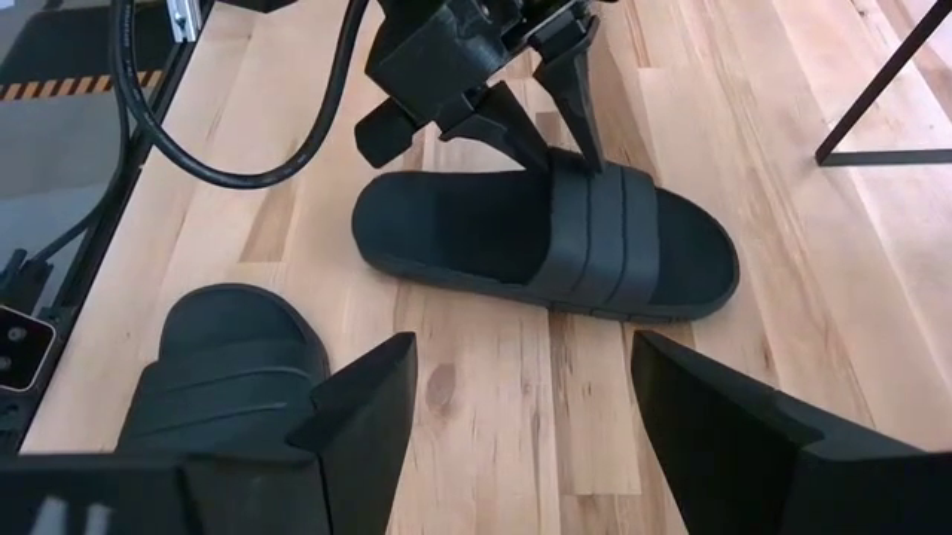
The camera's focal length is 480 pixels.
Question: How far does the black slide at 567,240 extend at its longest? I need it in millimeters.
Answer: approx. 245 millimetres

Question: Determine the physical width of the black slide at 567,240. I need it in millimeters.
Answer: approx. 91 millimetres

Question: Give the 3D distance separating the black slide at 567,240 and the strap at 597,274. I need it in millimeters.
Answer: approx. 26 millimetres

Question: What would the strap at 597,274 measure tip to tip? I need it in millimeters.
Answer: approx. 88 millimetres

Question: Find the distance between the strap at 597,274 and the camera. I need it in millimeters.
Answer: approx. 268 millimetres

